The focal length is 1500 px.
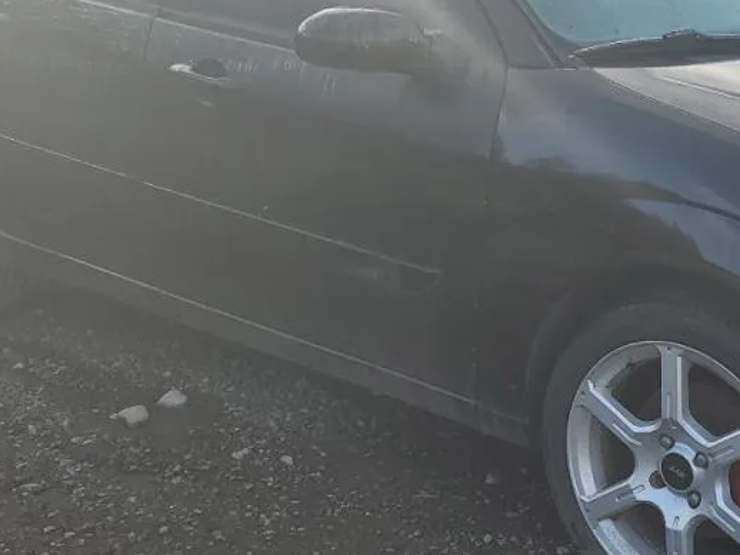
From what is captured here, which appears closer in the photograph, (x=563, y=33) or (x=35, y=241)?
(x=563, y=33)

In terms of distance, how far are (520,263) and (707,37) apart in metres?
0.74

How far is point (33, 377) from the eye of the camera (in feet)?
15.2

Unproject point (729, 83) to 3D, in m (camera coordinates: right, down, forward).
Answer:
(0.76, -0.41, 3.11)

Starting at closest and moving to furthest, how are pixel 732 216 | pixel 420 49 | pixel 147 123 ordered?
pixel 732 216, pixel 420 49, pixel 147 123

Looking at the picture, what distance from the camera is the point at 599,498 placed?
3154mm

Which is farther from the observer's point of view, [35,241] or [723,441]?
[35,241]

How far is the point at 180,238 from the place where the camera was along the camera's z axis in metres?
4.05

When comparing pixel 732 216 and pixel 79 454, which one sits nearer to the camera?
pixel 732 216

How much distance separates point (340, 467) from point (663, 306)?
1273mm

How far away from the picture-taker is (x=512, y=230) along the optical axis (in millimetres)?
3184

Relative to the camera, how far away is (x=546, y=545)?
3461 mm

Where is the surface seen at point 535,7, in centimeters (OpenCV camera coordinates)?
(37, -60, 331)

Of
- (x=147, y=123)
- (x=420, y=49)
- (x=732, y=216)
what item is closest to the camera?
(x=732, y=216)

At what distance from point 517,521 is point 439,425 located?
626mm

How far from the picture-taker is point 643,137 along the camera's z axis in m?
2.98

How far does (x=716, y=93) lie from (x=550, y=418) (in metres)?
0.78

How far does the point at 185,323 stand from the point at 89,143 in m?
0.57

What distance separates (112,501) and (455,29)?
4.74 ft

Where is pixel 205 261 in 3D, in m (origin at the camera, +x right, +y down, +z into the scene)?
(-0.42, -0.04, 4.01)

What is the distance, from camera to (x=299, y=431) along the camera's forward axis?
13.6ft

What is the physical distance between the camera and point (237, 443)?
4109mm

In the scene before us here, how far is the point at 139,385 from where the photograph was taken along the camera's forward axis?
4.54 meters
